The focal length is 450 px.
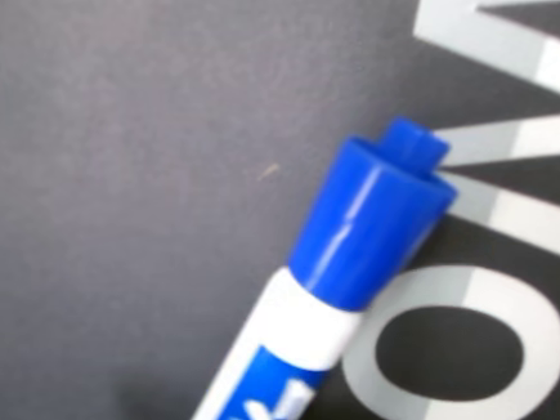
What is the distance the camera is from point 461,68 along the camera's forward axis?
0.071m

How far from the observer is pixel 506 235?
3.05 inches

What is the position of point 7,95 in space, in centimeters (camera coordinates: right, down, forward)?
(-4.8, -2.0, 7.8)

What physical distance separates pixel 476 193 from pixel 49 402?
0.330ft

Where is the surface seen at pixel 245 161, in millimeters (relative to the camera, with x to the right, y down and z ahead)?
(-6, -8, 78)

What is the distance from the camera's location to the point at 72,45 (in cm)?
7.5

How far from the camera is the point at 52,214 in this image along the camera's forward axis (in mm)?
84

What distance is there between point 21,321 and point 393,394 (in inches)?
3.15

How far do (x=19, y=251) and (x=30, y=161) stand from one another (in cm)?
1.9

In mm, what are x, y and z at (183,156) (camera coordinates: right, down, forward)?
(-17, -9, 78)

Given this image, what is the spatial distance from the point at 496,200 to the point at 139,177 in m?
0.061

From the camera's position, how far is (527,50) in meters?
0.070

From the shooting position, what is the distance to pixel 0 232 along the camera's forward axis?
0.086 meters

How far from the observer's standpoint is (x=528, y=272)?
7.9 cm

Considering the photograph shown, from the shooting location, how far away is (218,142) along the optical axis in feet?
0.254

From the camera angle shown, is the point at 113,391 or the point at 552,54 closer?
the point at 552,54

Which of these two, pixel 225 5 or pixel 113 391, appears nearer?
pixel 225 5

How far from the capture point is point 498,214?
0.251 feet

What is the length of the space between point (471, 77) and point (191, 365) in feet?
0.240
